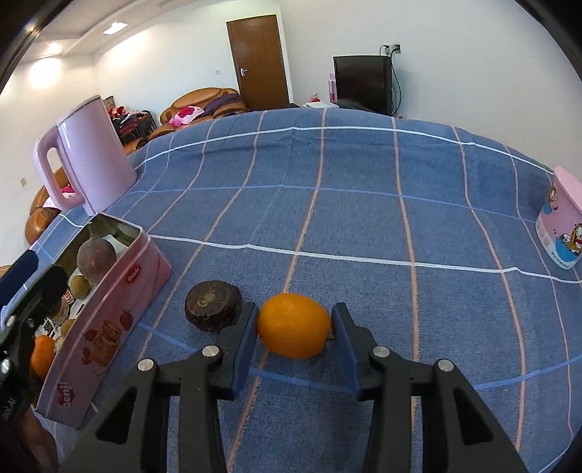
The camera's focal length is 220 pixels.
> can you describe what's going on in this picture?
a black gripper is reaching over a table covered with a dark blue striped cloth, with a round orange fruit between its fingers. a dark round item sits nearby, and there's a pink box of produce and a pink pitcher on the left. behind the table you can see brown seating, a brown door and a black screen-like object against pale walls.
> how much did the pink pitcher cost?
i can't tell its price from a photo.
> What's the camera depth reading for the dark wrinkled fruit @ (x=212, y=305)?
12.4 centimetres
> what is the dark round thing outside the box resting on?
it's resting on the blue striped tablecloth.
